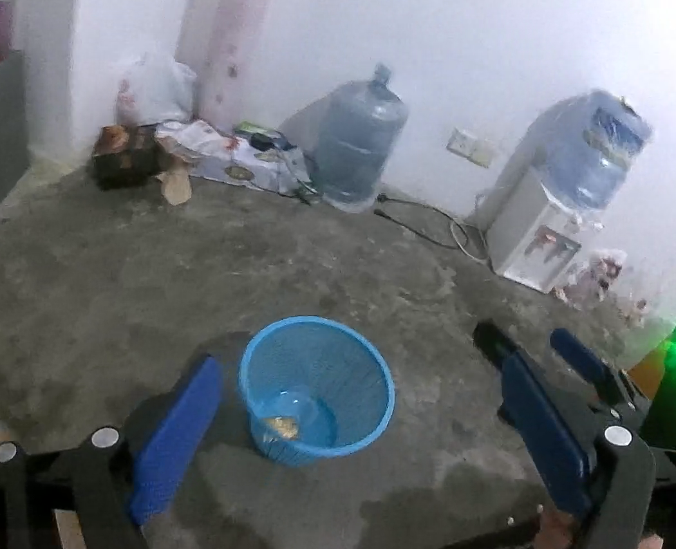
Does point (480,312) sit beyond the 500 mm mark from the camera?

Yes.

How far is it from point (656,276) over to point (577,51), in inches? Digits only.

45.5

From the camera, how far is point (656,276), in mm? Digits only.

1453

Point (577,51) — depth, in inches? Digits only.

39.3

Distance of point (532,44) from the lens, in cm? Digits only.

103.4

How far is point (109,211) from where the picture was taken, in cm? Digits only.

97.9

